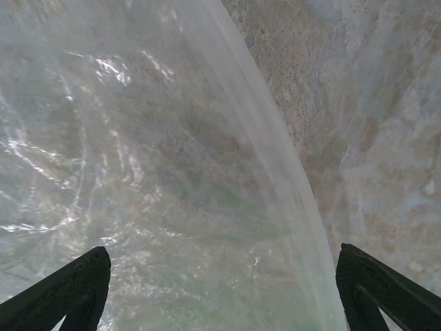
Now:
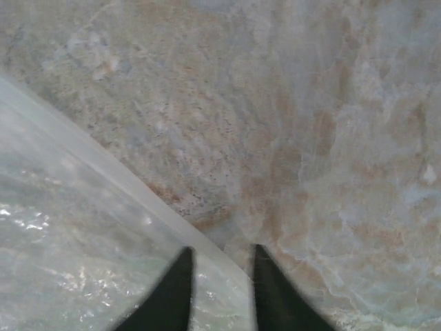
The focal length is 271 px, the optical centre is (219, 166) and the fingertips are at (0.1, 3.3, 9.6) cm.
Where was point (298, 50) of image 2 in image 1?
[372, 67]
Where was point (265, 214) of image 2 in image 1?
[308, 185]
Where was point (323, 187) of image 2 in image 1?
[354, 176]
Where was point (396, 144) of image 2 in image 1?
[415, 158]
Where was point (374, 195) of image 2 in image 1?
[387, 193]
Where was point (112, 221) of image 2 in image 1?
[192, 160]
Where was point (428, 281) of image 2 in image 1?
[403, 271]
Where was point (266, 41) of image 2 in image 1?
[353, 54]
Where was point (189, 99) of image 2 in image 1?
[285, 81]
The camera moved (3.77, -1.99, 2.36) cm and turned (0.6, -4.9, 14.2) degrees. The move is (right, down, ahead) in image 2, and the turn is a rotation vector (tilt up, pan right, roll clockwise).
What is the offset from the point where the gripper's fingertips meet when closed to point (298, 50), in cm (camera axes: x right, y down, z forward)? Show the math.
Same point in image 1: (372, 67)
Lens distortion: small
Corrected for the turn = (372, 67) rotated by (-0.6, 4.9, -14.2) degrees = (372, 26)
Shift in x = 372 − 298 = 74 px
Pixels from centre = 372 − 219 = 153 px
Depth = (focal length × move right − pixels from centre × move ahead) ÷ shift = (271 × 3.77 − 153 × 2.36) ÷ 74 = (1021.67 − 361.08) ÷ 74 = 660.59 ÷ 74 = 8.9 cm
Right of the camera = (x − centre x) × depth ÷ focal length = (298 − 219) × 8.9 ÷ 271 = 2.6 cm
Down from the camera = (y − centre y) × depth ÷ focal length = (50 − 166) × 8.9 ÷ 271 = -3.8 cm
Offset = (right, down, depth) − fingertips = (2.6, -3.8, 8.9) − (0.1, 3.3, 9.6) = (2.5, -7.1, -0.7) cm
Between the fingers? no
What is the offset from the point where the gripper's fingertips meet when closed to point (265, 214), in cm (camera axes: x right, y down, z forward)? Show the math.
Same point in image 1: (308, 185)
Lens distortion: small
Corrected for the turn = (308, 185) rotated by (-0.6, 4.9, -14.2) degrees = (337, 162)
Shift in x = 337 − 265 = 72 px
Pixels from centre = 337 − 219 = 118 px
Depth = (focal length × move right − pixels from centre × move ahead) ÷ shift = (271 × 3.77 − 118 × 2.36) ÷ 72 = (1021.67 − 278.48) ÷ 72 = 743.19 ÷ 72 = 10.3 cm
Right of the camera = (x − centre x) × depth ÷ focal length = (265 − 219) × 10.3 ÷ 271 = 1.7 cm
Down from the camera = (y − centre y) × depth ÷ focal length = (214 − 166) × 10.3 ÷ 271 = 1.8 cm
Offset = (right, down, depth) − fingertips = (1.7, 1.8, 10.3) − (0.1, 3.3, 9.6) = (1.6, -1.5, 0.7) cm
Between the fingers? maybe
